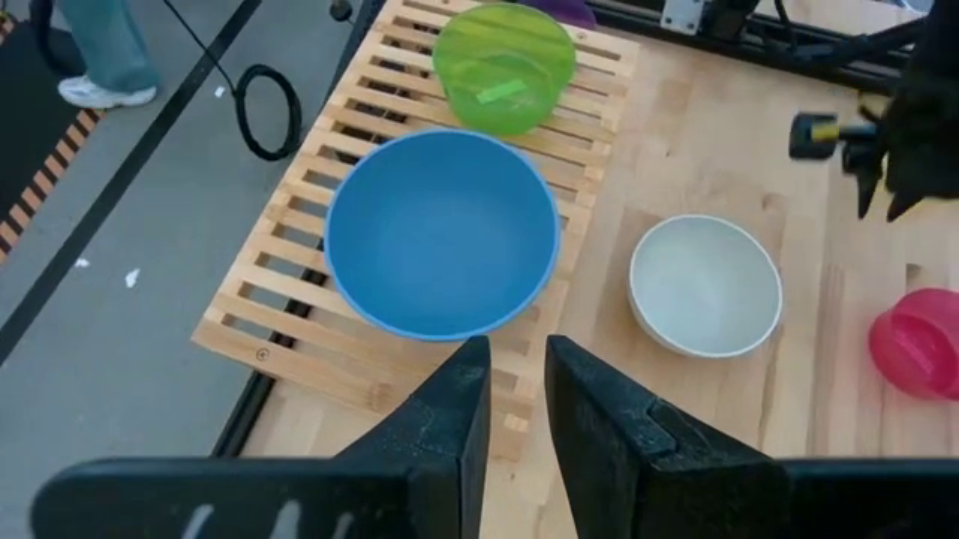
If the hand sits mid-frame, which side of it, left or right, has more room to spare because of the white bowl at <705, 277>? -> left
If a hook dragged the white bowl at <705, 277> horizontally until it lined up with the picture's centre, would it move left or right? -> left
